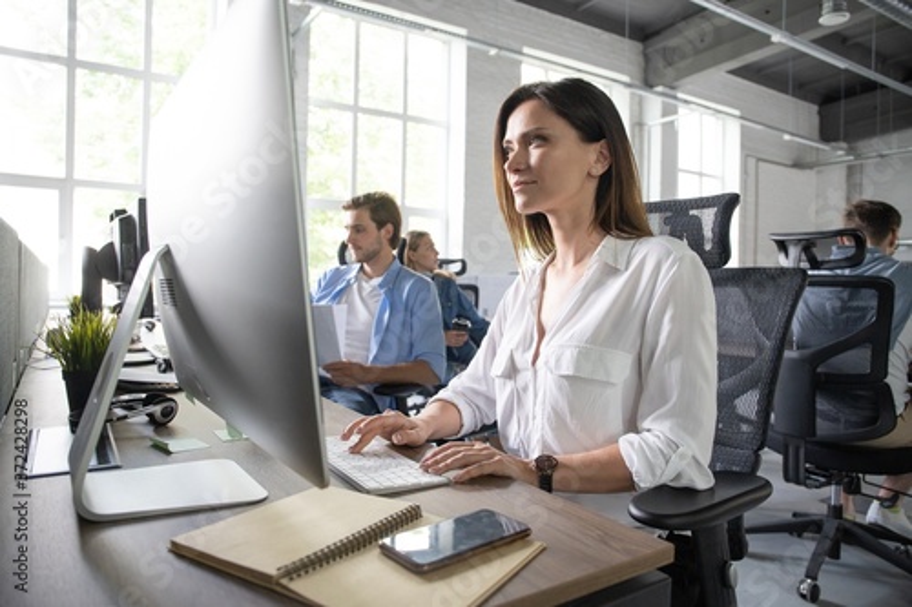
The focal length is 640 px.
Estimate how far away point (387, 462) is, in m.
0.92
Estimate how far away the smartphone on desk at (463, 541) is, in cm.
65.1
